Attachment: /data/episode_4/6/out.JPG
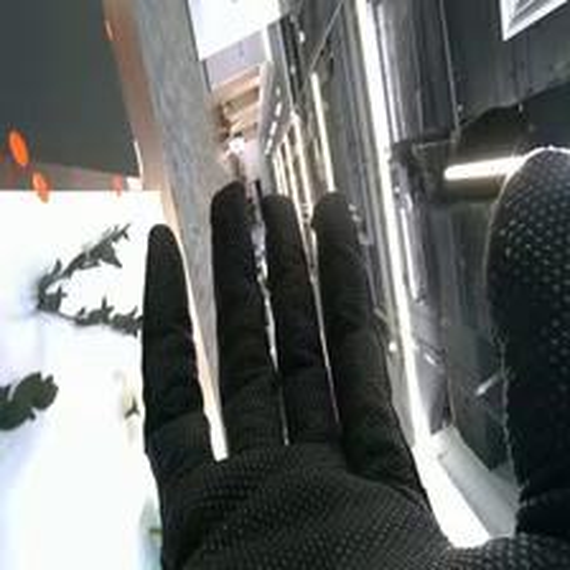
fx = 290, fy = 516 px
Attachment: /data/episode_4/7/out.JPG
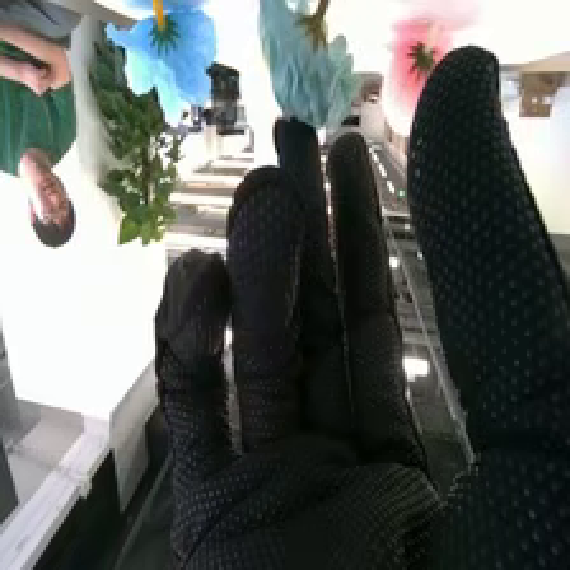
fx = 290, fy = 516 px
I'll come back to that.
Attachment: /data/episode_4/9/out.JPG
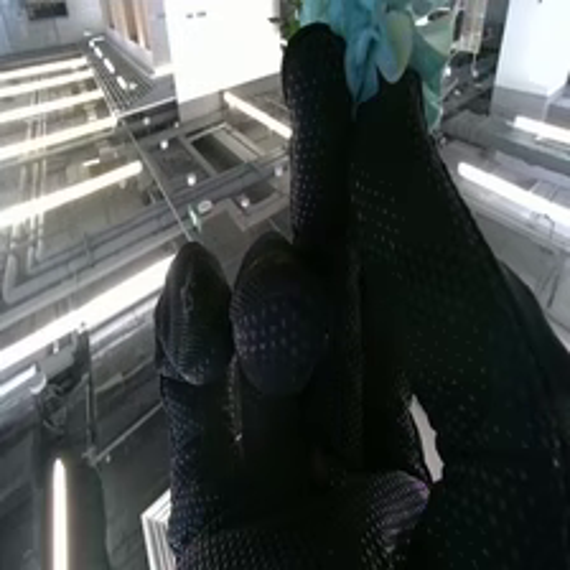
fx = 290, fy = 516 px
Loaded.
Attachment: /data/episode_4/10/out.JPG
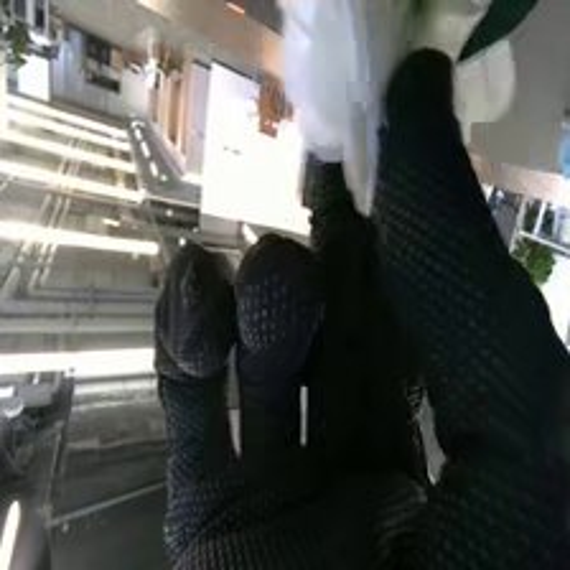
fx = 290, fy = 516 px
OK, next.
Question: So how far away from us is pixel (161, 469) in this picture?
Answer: 260.2 cm

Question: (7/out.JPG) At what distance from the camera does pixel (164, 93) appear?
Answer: 14.0 cm

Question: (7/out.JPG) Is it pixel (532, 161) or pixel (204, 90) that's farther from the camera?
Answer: pixel (532, 161)

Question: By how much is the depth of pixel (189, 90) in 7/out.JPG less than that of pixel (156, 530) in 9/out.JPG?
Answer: 176.7 cm

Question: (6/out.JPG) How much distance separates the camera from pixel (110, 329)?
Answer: 24.9 cm

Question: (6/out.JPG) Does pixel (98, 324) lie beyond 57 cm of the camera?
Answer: nope

